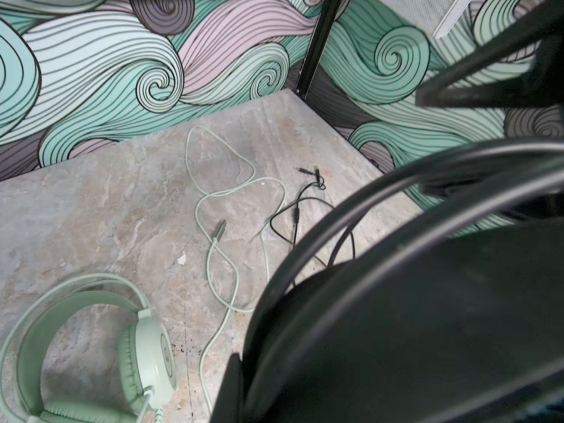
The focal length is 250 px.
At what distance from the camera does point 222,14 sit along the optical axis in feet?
1.782

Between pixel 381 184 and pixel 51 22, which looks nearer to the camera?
pixel 381 184

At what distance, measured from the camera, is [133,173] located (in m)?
0.497

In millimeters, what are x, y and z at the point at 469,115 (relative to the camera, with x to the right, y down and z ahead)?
(401, -194, 622)

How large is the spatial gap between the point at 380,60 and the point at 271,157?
1.204 ft

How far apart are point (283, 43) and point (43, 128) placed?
60.8 cm

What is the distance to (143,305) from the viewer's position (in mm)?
368

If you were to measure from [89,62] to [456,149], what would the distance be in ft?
1.896

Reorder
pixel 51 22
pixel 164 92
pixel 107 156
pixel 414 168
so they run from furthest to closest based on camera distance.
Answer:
pixel 164 92 → pixel 107 156 → pixel 51 22 → pixel 414 168

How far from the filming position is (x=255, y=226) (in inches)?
20.38

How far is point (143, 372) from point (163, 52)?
0.546 metres

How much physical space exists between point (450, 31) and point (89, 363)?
0.869 m

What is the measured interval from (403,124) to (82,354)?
82.8 centimetres

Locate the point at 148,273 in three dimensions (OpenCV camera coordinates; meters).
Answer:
(-0.231, 0.101, 0.401)

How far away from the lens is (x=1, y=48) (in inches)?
12.92

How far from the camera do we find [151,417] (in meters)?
0.305

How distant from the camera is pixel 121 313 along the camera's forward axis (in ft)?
1.168

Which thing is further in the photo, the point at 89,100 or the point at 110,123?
the point at 110,123

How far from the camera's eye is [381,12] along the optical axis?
65.8 cm

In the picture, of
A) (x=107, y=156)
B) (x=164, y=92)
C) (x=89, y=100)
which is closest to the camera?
(x=89, y=100)

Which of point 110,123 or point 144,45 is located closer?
point 144,45

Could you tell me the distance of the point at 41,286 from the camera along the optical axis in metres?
0.339

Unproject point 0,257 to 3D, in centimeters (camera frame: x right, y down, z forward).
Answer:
(-45.5, 6.9, 34.1)
